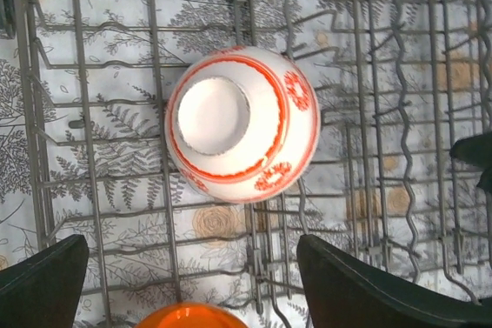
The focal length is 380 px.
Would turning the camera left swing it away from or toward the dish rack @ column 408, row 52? away from
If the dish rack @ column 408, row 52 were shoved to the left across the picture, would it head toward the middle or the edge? the middle
